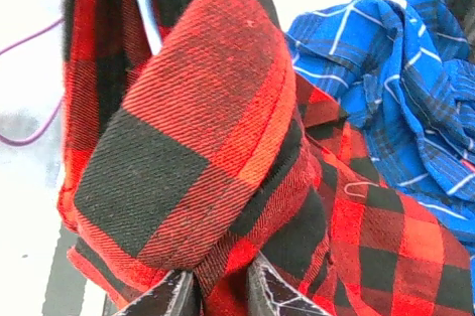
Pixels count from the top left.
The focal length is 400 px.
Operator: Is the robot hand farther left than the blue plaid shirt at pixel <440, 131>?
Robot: Yes
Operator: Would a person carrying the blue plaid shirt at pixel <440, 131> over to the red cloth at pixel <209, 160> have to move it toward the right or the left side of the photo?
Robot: Left
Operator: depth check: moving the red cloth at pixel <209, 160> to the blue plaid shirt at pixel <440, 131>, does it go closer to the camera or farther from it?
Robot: Farther
